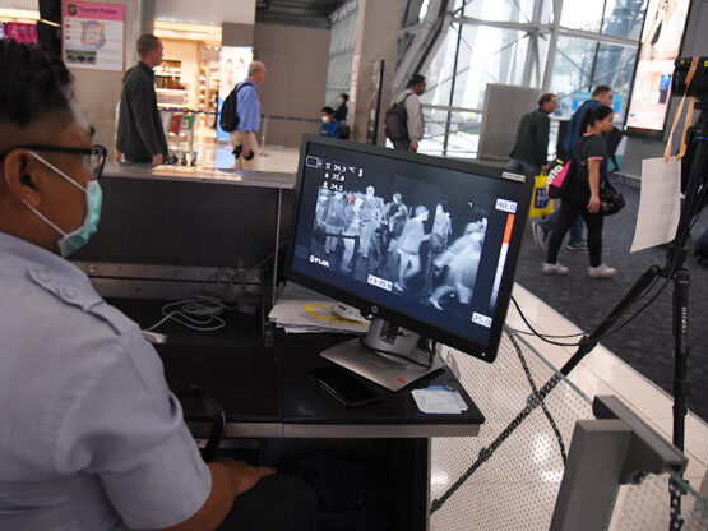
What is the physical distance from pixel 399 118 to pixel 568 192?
2752 millimetres

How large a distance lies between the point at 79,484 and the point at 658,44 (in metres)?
9.47

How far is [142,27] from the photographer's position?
26.3ft

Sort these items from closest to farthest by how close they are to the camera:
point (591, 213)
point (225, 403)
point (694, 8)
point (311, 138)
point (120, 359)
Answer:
point (120, 359), point (225, 403), point (311, 138), point (591, 213), point (694, 8)

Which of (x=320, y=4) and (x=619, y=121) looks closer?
(x=619, y=121)

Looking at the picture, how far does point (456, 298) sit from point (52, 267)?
817mm

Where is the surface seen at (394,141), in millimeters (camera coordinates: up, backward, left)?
(1544, -7196, -502)

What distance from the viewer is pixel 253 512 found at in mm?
1054

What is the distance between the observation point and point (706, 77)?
190cm

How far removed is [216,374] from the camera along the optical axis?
1.34 meters

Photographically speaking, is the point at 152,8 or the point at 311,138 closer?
the point at 311,138

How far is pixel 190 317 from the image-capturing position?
5.78 feet

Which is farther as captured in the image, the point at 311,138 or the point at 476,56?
the point at 476,56

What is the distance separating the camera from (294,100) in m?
15.2

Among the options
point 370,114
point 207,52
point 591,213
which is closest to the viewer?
point 591,213

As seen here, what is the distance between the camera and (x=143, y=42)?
14.4ft

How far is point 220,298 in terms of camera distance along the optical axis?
1.91 meters

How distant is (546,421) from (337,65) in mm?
15999

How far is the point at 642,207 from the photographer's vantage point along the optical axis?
1799 mm

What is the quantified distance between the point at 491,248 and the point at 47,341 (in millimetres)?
864

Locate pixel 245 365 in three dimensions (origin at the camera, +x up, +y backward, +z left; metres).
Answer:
(-0.24, -1.41, 0.27)

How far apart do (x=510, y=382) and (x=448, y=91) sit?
425 inches

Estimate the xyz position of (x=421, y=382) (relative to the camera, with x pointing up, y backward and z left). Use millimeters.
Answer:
(-281, -1413, -162)
